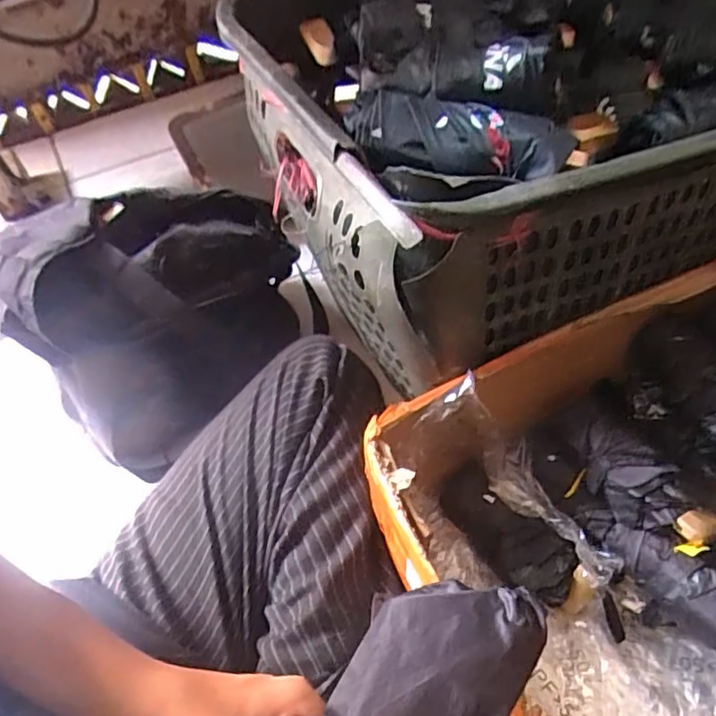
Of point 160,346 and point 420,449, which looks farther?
point 160,346

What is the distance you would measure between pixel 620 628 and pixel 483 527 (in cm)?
15.0

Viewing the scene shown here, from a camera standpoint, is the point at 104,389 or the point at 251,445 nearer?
the point at 251,445

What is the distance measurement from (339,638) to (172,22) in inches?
34.35

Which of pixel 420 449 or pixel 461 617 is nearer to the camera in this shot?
pixel 461 617

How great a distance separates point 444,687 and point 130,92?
1.202 metres

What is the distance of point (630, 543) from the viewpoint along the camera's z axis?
0.484 metres

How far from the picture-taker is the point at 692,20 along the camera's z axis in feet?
1.885

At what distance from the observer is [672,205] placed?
18.08 inches

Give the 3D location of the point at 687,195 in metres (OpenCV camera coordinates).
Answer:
(0.249, -0.119, 0.458)

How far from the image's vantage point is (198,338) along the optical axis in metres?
0.602

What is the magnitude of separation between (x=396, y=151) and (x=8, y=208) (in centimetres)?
70.3

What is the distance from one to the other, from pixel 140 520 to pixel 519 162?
40.5 cm

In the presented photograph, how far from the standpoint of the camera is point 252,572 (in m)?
0.489

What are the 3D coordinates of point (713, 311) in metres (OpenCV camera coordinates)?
(0.329, -0.042, 0.544)

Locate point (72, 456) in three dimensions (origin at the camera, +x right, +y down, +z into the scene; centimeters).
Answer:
(-57.2, 21.1, 129.0)

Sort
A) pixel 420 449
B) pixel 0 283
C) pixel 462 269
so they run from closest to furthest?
pixel 462 269
pixel 420 449
pixel 0 283

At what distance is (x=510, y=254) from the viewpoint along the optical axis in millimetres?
447

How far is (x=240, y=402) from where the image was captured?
56.9 centimetres

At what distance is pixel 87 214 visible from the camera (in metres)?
0.617

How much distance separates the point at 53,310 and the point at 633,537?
20.94 inches

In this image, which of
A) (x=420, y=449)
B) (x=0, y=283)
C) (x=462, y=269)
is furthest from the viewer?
(x=0, y=283)

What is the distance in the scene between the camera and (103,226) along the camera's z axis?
2.012 ft
